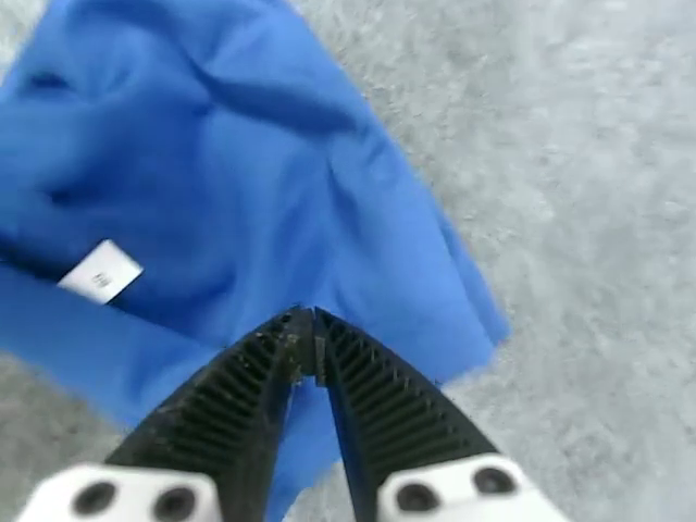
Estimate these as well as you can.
At what distance from the camera does the spot at pixel column 559, row 158 appear? Round it.

~0.19 meters

How do the spot at pixel column 146, row 238 and the spot at pixel column 33, row 377 compare, which is closer to the camera?

the spot at pixel column 146, row 238

Less than 0.37 meters between the lens and the spot at pixel column 539, row 247?

yes

Range to the spot at pixel column 345, row 27? Round it.

~0.18 meters

Give me the range from the camera to the spot at pixel column 330, row 336. Round it.

~0.12 meters

Can you estimate how far the spot at pixel column 345, row 27 is from the spot at pixel column 330, row 336? Round it.

~0.11 meters

Find the distance between the spot at pixel column 607, row 17 and the camera. Round it.

~0.18 meters

